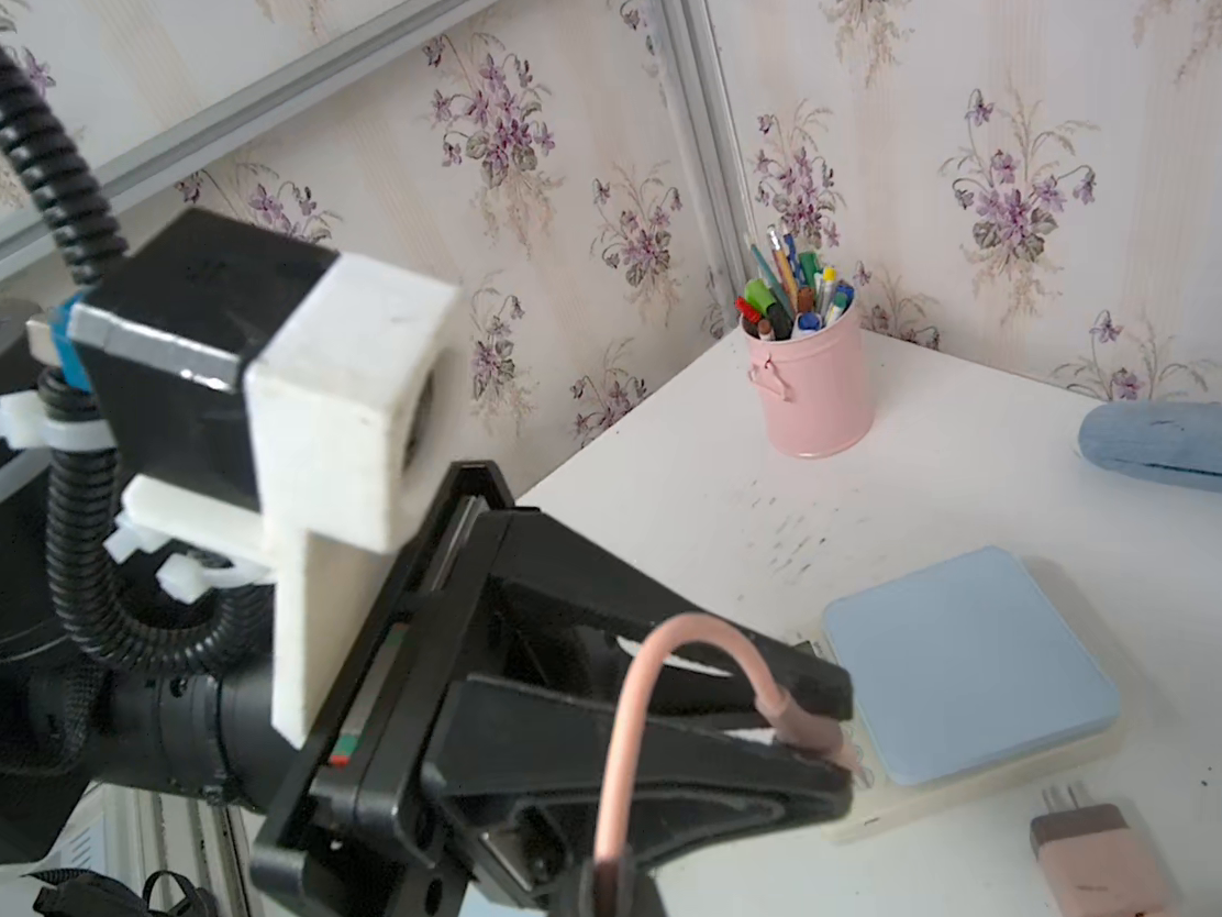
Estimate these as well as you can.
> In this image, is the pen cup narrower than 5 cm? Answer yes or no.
no
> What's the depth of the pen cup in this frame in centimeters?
59.2 cm
